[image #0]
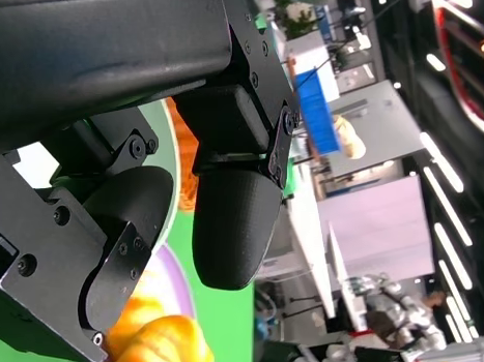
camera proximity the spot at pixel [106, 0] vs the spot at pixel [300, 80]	The spot at pixel [106, 0]
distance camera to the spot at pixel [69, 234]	9.3 centimetres
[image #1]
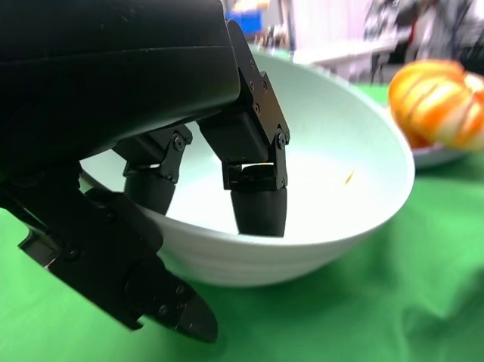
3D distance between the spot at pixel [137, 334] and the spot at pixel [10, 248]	19.7 centimetres
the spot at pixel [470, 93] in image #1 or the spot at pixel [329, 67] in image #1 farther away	The spot at pixel [329, 67] in image #1
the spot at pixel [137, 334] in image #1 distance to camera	16.8 centimetres
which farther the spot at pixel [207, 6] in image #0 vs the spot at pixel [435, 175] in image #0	The spot at pixel [435, 175] in image #0
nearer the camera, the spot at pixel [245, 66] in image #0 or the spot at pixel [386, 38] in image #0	The spot at pixel [245, 66] in image #0
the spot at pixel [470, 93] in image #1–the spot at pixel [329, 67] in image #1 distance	119.2 centimetres
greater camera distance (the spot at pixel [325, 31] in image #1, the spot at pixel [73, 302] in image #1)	The spot at pixel [325, 31] in image #1
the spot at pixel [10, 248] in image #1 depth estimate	27.7 centimetres
